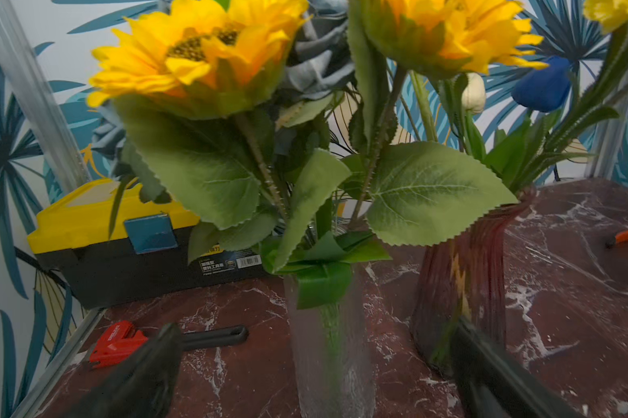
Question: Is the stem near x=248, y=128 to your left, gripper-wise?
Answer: yes

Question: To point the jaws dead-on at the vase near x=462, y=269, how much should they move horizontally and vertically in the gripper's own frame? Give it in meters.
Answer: right by 0.145 m, then down by 0.108 m

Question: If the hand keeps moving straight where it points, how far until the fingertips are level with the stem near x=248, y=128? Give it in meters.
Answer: 0.087 m

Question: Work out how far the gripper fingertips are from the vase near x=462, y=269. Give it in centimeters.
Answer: 22.6 cm

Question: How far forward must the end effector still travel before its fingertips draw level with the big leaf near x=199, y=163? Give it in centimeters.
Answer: 7.1 cm

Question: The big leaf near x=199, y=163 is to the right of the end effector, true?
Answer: no

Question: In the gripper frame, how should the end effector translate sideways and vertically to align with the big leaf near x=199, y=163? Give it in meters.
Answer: left by 0.062 m, then up by 0.028 m

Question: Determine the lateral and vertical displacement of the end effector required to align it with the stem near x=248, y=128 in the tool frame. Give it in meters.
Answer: left by 0.039 m, then up by 0.041 m

